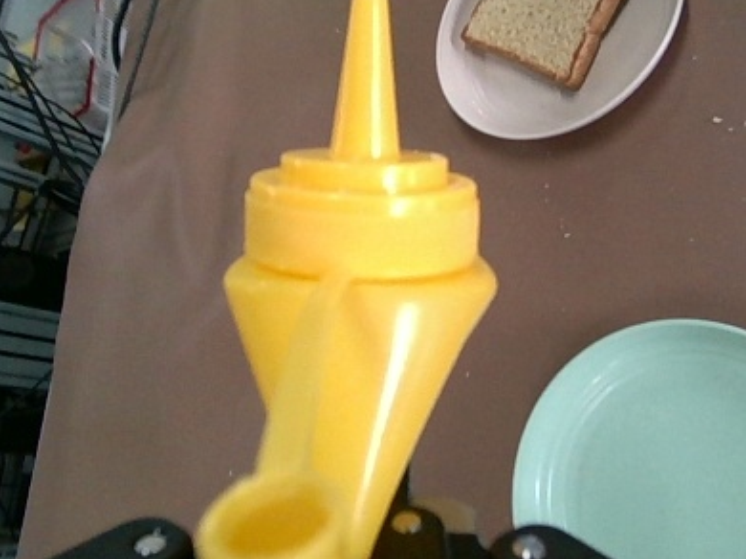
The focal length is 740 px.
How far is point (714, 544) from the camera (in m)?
0.387
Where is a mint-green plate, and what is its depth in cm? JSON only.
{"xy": [689, 448], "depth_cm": 40.8}
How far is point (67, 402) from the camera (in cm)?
79.4
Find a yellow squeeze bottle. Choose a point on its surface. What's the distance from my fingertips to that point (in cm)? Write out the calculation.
Where the fingertips would meet: at (367, 468), depth ≈ 16.4 cm
Yellow squeeze bottle: at (362, 286), depth ≈ 12.3 cm
Forward = object depth - fingertip depth = 12.3 - 16.4 = -4.1 cm
Right of the fingertips ≈ 0.2 cm
Down from the fingertips ≈ -4.5 cm
Total distance = sqrt(forward^2 + right^2 + down^2) = sqrt((-4.1)^2 + 0.2^2 + (-4.5)^2) = 6.1 cm
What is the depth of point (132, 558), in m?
0.106
